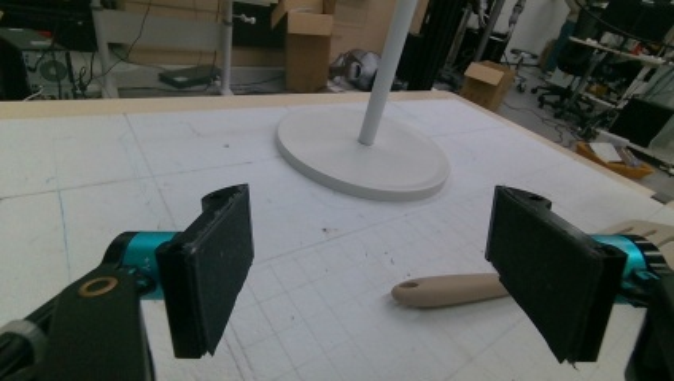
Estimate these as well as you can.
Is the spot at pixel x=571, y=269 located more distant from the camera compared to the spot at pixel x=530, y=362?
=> No.
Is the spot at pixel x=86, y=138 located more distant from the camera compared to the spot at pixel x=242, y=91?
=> No.
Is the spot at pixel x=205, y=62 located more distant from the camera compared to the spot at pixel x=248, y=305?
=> Yes.
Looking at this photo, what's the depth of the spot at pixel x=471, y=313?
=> 24.4 cm.
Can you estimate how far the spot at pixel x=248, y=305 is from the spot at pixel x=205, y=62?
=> 249.7 cm.
